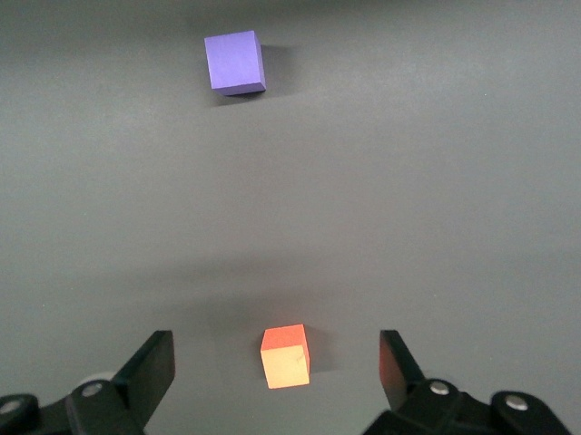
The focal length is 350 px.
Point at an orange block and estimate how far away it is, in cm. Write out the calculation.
Pixel: (283, 349)
Endpoints: (280, 327), (289, 386)
Span in the image = √((289 - 280)² + (386 - 327)²) = 60 px
Physical span ≈ 8.4 cm
Distance = focal length × physical span / span in the image = 350 × 8.4 / 60 = 49.0 cm
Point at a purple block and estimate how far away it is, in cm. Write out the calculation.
Pixel: (232, 53)
Endpoints: (209, 67), (261, 60)
Span in the image = √((261 - 209)² + (67 - 60)²) = 52 px
Physical span ≈ 6.4 cm
Distance = focal length × physical span / span in the image = 350 × 6.4 / 52 = 43.1 cm
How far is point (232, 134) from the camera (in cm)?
49.4
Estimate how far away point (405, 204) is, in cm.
50.4
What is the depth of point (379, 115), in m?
0.481
